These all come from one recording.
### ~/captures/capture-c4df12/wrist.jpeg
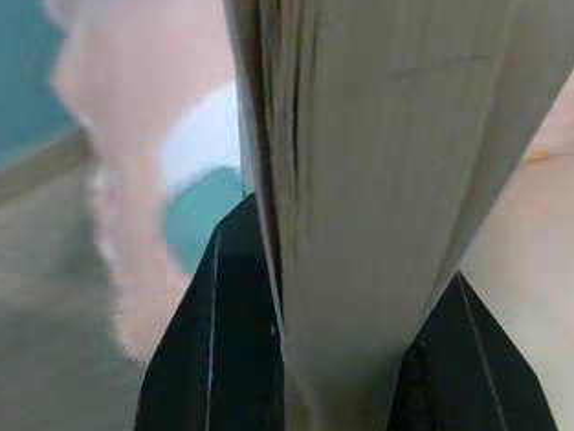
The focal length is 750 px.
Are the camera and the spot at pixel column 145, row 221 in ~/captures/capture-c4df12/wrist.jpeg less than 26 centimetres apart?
nope
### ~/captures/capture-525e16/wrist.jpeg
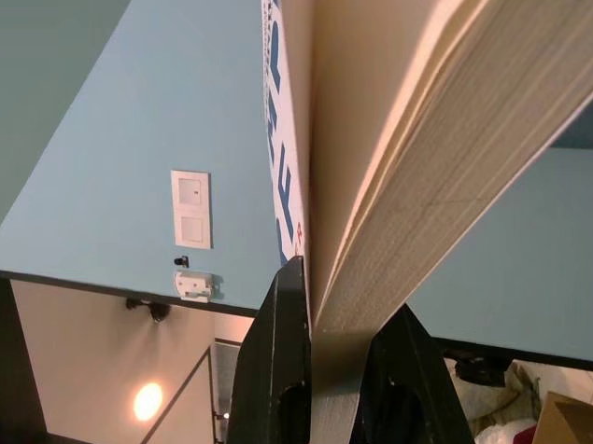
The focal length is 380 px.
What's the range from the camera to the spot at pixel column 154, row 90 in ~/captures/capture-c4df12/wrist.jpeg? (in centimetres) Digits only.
35.4
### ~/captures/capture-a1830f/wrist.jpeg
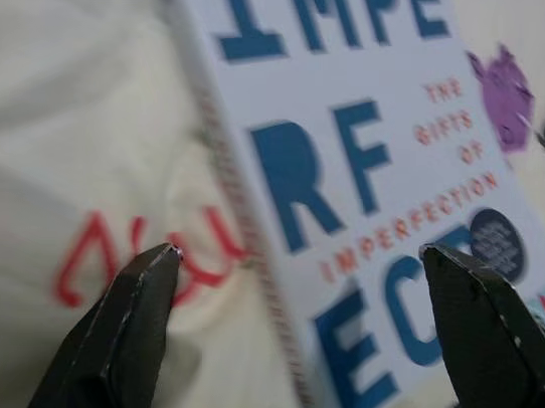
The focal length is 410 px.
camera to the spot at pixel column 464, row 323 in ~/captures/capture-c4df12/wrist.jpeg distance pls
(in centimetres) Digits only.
7.7
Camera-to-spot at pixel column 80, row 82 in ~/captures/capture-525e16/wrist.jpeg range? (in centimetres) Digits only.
71.8
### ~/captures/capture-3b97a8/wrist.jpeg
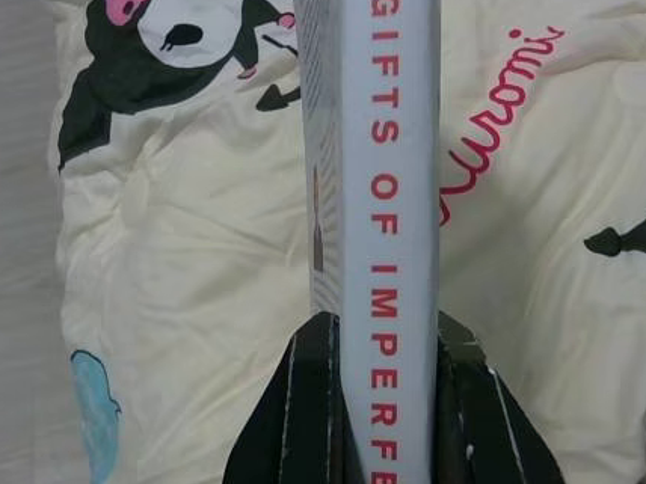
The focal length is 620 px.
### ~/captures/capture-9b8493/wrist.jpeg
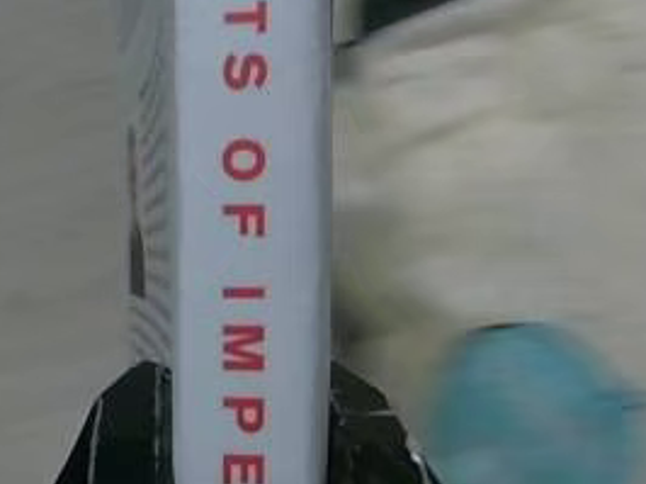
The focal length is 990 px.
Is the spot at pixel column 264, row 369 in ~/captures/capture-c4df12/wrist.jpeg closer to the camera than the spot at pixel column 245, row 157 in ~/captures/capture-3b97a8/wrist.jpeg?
yep
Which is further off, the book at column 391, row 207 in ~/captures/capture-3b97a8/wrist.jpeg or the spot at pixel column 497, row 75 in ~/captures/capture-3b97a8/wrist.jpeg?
spot at pixel column 497, row 75 in ~/captures/capture-3b97a8/wrist.jpeg
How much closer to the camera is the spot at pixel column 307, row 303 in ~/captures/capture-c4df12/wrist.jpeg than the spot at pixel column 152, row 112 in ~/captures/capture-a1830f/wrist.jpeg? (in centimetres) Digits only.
4.5
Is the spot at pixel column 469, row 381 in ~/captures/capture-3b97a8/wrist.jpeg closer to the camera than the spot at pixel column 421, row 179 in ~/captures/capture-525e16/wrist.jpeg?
nope
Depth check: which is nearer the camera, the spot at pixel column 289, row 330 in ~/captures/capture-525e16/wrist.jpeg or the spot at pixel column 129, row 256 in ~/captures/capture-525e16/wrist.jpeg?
spot at pixel column 289, row 330 in ~/captures/capture-525e16/wrist.jpeg
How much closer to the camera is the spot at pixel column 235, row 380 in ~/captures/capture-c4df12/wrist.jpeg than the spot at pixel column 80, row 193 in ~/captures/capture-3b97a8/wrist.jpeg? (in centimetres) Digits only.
32.2
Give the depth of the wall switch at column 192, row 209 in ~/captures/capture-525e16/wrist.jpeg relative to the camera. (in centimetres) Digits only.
75.7
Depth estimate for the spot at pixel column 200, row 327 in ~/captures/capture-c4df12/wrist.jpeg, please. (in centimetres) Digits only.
7.2
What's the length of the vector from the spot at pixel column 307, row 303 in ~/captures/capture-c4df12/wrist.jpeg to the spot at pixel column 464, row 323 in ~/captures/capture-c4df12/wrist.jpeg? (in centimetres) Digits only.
1.8
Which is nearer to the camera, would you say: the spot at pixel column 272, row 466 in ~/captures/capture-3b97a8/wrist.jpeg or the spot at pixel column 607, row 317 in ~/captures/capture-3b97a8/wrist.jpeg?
spot at pixel column 272, row 466 in ~/captures/capture-3b97a8/wrist.jpeg
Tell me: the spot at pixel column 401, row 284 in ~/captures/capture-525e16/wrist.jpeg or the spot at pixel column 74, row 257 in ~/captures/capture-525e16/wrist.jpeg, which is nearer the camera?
spot at pixel column 401, row 284 in ~/captures/capture-525e16/wrist.jpeg
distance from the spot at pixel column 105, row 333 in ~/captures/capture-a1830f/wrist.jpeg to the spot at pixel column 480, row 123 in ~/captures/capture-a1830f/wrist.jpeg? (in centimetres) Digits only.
20.1
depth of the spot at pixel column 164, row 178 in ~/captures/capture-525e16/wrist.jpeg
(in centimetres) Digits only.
76.0
